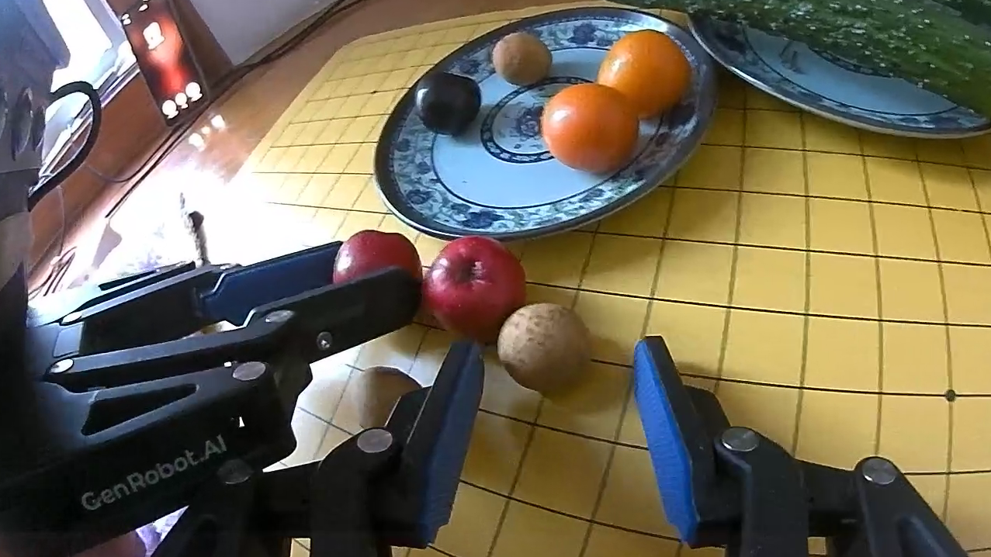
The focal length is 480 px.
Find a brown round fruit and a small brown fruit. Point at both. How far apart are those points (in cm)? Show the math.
Brown round fruit: pixel (544, 341), depth: about 11.9 cm
Small brown fruit: pixel (522, 57), depth: about 20.3 cm
Difference in the image plane: about 10.5 cm
Depth difference = 20.3 - 11.9 = 8.4 cm
Straight-line distance = sqrt(difference in the image plane^2 + depth difference^2) = sqrt(10.5^2 + 8.4^2) = 13.4 cm
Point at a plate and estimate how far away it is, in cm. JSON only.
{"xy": [492, 180], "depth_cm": 18.4}
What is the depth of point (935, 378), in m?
0.098
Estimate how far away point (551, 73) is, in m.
0.220
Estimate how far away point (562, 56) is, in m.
0.226
